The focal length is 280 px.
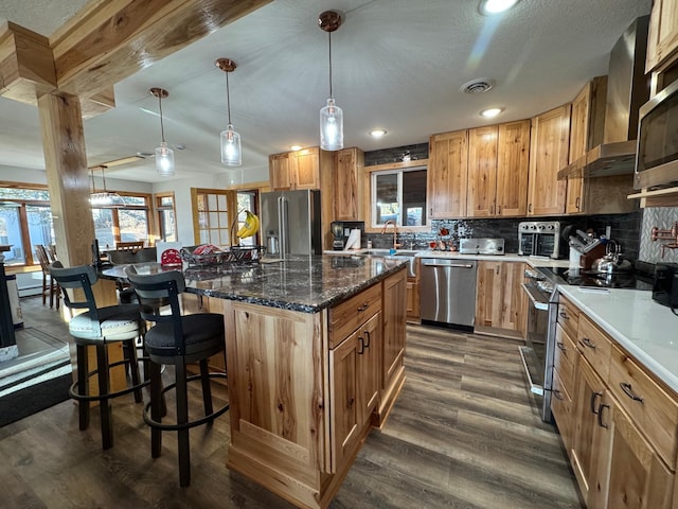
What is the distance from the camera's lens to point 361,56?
1.82 metres

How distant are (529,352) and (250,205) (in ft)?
17.7

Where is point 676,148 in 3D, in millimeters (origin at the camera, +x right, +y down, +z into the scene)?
(1209, -378, 1007)

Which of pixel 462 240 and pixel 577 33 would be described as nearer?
pixel 577 33

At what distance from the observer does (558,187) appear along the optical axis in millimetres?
2607

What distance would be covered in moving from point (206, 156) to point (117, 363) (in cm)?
352

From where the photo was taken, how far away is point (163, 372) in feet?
7.95

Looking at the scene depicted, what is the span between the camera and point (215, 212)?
6020mm

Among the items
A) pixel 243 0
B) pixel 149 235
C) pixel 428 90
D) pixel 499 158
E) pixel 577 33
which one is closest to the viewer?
pixel 243 0

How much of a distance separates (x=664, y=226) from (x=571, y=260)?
1.84 ft

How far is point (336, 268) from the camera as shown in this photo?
5.99 ft

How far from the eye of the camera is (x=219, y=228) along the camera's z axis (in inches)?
241

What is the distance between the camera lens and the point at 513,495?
1270 millimetres

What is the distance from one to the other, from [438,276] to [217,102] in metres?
2.80

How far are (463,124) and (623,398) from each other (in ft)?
9.52

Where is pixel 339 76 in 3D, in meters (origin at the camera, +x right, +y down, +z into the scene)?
(0.00, -1.30, 2.06)

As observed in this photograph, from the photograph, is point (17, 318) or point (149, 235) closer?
point (17, 318)

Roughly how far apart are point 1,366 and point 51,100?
2341mm

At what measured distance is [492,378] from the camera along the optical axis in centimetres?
221

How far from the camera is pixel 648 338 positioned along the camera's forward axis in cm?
85

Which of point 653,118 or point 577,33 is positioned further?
point 577,33

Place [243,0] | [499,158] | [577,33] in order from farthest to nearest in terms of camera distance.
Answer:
[499,158] > [577,33] > [243,0]

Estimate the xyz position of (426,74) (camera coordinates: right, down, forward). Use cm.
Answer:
(64, -131, 204)
